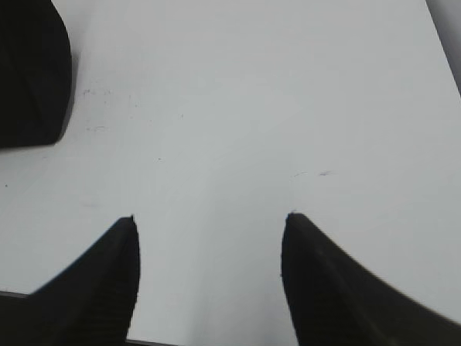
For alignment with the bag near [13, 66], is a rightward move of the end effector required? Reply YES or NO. NO
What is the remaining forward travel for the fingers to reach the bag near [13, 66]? About 25.5 cm along the axis.
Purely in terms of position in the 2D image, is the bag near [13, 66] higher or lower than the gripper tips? The bag near [13, 66] is higher in the 2D image.
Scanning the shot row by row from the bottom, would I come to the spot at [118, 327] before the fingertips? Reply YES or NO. YES.
